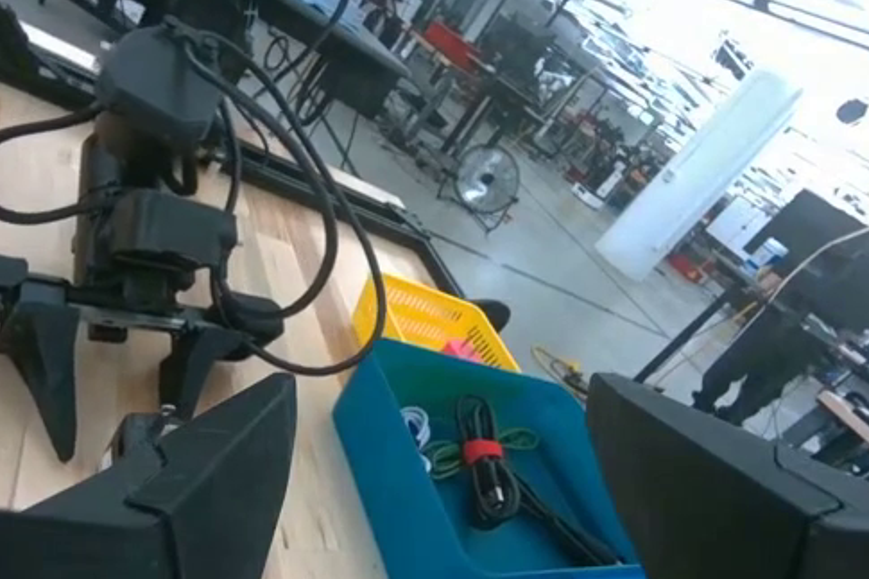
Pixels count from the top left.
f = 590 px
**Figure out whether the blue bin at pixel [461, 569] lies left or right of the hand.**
right

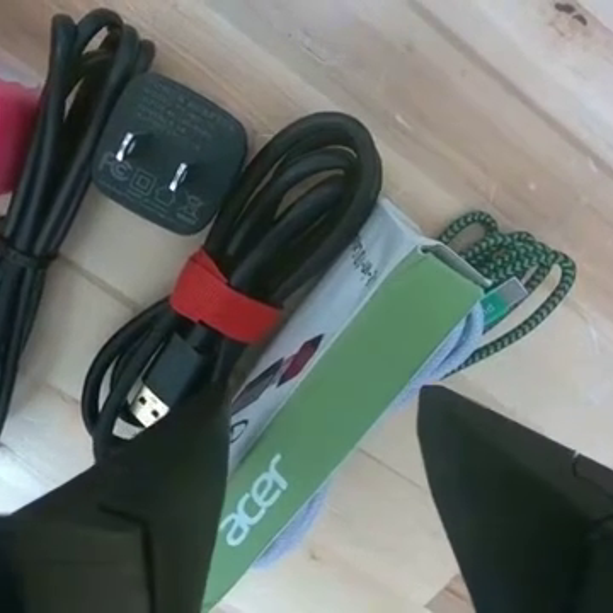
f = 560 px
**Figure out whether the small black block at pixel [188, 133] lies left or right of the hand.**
left

